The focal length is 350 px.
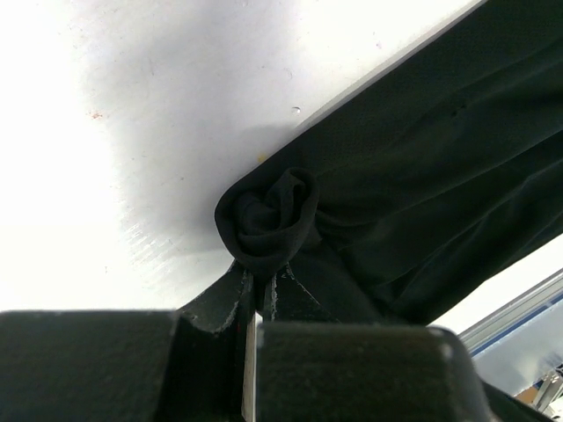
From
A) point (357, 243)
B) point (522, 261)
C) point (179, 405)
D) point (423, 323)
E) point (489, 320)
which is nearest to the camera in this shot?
point (179, 405)

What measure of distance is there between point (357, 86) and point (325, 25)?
1.05 inches

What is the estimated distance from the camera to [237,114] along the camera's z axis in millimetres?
117

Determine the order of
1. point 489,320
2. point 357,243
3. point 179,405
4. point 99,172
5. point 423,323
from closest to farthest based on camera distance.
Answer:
point 179,405 → point 99,172 → point 357,243 → point 423,323 → point 489,320

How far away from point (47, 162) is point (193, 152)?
4.4cm

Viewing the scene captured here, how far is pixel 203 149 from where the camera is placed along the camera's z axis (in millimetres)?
120

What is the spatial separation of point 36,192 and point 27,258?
2.8 cm

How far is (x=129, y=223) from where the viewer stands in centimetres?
12.7

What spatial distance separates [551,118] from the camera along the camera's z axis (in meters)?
0.165

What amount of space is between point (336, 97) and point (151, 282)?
108 millimetres

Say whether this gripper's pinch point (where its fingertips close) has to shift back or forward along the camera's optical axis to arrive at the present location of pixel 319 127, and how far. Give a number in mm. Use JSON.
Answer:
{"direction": "back", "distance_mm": 19}

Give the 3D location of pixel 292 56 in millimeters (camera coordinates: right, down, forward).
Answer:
(4, -51, 112)

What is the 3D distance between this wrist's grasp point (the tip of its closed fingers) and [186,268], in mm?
36

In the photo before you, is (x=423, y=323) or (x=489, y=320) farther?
(x=489, y=320)

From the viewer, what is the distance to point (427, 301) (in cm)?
24.0

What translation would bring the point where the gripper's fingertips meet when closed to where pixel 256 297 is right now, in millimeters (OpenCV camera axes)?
(-1, 6, -54)

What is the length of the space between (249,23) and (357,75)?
1.76 inches

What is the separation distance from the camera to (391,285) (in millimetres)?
212

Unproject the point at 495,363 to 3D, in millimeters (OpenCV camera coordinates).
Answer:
(307, 214, 485)

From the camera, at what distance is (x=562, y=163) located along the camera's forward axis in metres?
0.200

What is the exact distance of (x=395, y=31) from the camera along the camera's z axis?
0.120 metres

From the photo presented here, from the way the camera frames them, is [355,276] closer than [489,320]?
Yes

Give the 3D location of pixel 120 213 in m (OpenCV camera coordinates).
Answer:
(-0.057, 0.000, 0.123)

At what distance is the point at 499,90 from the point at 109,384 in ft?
0.573

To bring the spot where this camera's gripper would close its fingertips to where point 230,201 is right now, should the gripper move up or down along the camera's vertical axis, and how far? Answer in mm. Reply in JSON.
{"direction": "up", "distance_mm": 22}

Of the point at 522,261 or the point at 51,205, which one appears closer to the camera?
the point at 51,205

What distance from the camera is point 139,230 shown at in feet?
0.429
